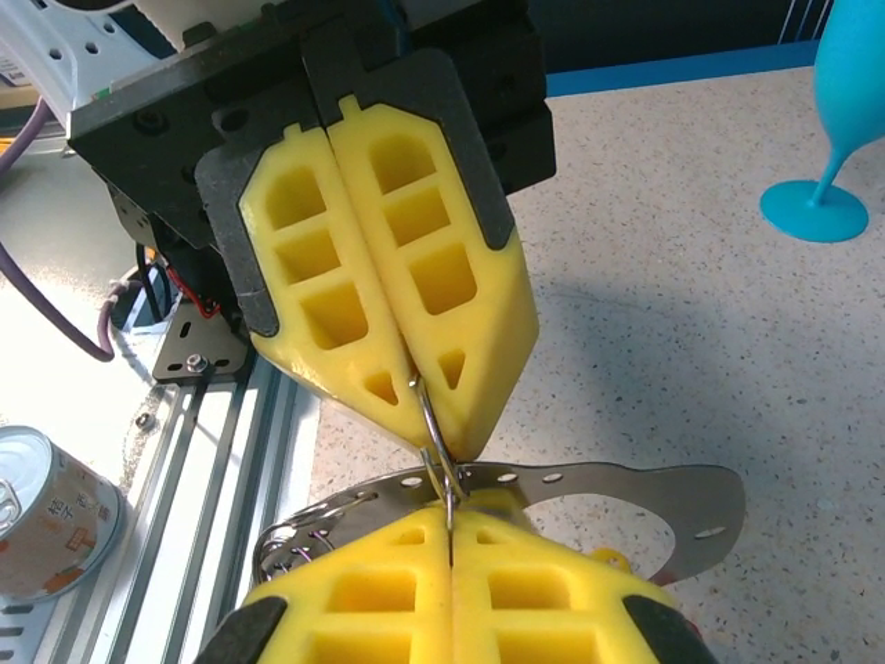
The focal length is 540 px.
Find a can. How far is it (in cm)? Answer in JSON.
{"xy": [60, 511], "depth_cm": 27.3}
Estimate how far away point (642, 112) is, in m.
0.54
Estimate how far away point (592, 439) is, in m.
0.32
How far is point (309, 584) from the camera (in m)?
0.07
